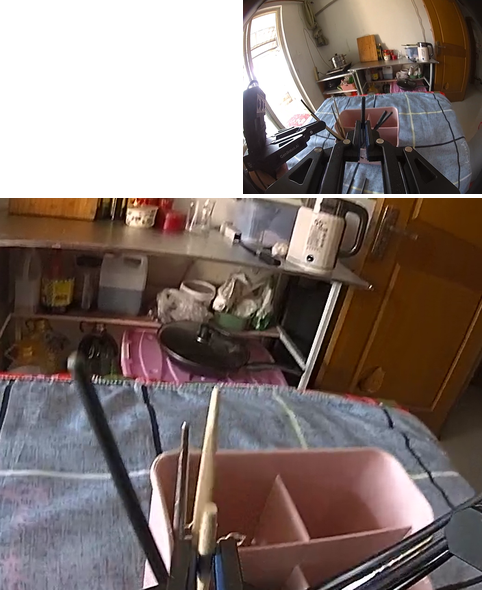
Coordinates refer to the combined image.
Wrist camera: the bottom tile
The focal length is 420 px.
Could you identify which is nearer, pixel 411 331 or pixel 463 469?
pixel 411 331

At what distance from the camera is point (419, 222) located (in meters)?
1.277

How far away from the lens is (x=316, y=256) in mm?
1168

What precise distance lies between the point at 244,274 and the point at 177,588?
4.419ft

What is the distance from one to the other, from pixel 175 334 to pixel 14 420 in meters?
0.980

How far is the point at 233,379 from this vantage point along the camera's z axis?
1347 millimetres

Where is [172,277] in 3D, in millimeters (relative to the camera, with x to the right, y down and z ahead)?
(-250, -441, 1524)

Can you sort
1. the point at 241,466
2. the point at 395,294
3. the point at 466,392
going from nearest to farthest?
the point at 241,466
the point at 395,294
the point at 466,392

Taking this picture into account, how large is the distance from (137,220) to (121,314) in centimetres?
33.8

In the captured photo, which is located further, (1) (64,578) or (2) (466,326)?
(2) (466,326)

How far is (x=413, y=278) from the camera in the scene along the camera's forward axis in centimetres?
140.3

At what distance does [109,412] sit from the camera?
43.2 centimetres

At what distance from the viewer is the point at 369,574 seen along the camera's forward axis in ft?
0.549

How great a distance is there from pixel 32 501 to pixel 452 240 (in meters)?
1.557

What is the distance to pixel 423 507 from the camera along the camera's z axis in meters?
0.220

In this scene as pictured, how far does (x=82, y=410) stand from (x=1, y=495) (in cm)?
14.1

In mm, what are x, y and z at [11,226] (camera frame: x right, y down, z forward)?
(-658, -516, 1040)

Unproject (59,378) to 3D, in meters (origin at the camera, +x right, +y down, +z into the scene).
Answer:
(-0.211, -0.021, 0.463)

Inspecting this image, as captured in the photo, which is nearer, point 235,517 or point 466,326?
point 235,517

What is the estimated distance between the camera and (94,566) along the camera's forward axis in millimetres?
275

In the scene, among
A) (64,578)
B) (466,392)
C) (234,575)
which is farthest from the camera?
(466,392)

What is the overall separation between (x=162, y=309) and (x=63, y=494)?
3.895 ft

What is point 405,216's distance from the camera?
125.9 centimetres
